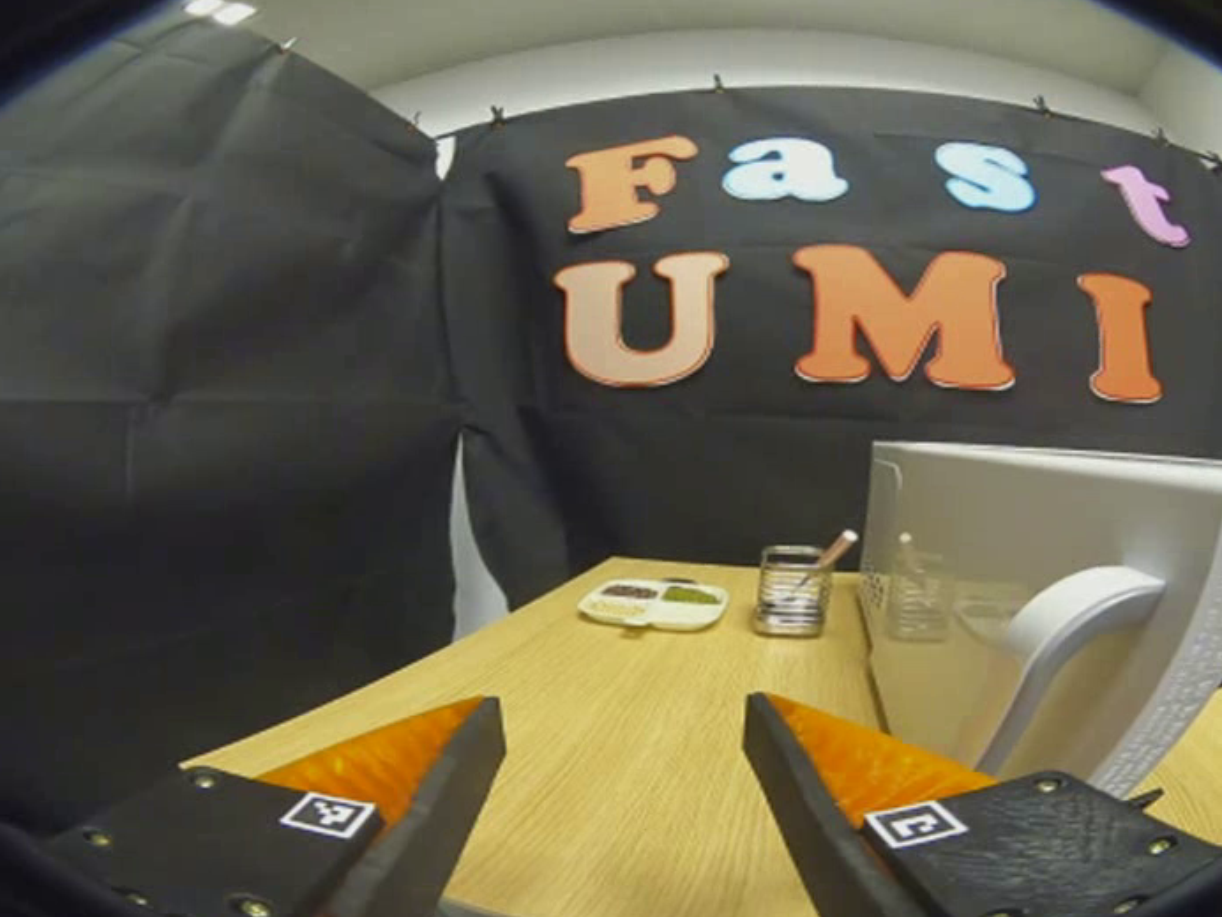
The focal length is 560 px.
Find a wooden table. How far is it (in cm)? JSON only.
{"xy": [620, 847], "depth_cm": 25.6}
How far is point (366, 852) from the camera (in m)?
0.07
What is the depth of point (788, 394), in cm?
92.7
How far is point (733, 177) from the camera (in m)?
0.92
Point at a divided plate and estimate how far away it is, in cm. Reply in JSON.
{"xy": [652, 603], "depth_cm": 68.8}
